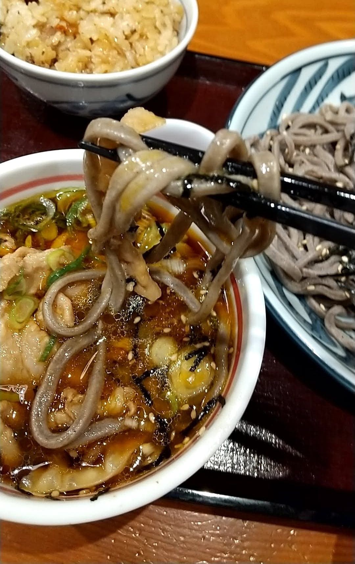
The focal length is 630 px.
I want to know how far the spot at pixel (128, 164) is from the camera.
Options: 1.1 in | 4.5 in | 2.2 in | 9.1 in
9.1 in
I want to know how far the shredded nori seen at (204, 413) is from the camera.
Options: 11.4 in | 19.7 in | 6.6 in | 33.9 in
11.4 in
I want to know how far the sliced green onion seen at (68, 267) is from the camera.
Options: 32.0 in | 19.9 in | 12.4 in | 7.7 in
12.4 in
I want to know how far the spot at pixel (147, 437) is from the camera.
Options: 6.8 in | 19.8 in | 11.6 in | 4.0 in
11.6 in
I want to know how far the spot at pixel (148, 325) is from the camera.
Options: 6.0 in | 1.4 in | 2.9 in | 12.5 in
12.5 in
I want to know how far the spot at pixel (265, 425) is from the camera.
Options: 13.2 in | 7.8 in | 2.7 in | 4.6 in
13.2 in
